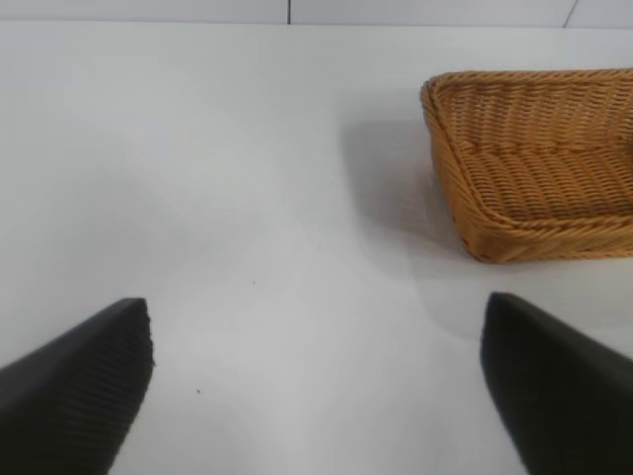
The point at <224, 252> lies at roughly 43.7 centimeters from the camera.
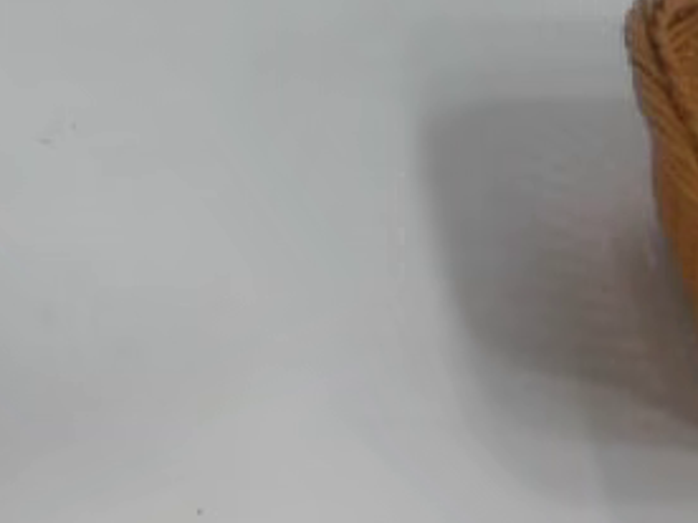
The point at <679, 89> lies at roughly 45.1 centimeters from the camera.
